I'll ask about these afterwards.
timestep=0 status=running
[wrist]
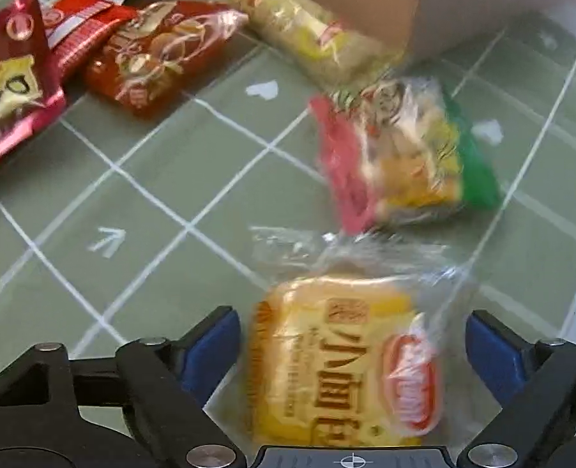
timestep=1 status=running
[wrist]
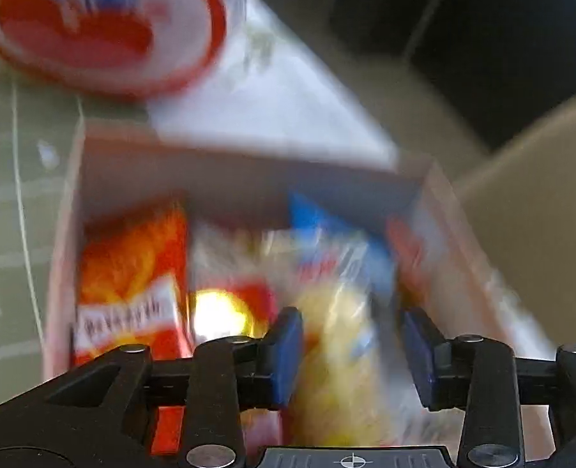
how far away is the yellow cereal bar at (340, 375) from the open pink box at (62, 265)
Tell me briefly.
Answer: 0.111 m
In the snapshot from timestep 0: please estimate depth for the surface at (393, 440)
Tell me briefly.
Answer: The surface at (393, 440) sits about 0.115 m away.
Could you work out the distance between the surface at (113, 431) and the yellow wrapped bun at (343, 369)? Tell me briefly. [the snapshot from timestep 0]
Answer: Close to 0.070 m.
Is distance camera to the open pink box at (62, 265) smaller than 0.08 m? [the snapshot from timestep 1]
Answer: No.
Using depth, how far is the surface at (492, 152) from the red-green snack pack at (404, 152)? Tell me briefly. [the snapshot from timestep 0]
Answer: About 0.055 m apart.
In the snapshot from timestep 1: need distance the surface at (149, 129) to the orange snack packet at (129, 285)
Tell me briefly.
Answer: 0.144 m
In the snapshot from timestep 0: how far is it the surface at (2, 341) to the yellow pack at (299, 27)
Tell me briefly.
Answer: Approximately 0.191 m.
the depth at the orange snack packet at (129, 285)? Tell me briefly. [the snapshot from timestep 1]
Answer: 0.205 m or so.
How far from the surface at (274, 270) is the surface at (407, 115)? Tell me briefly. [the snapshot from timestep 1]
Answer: approx 1.930 m
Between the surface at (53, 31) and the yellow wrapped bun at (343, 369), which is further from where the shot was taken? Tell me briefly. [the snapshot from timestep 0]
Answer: Farther: the surface at (53, 31)
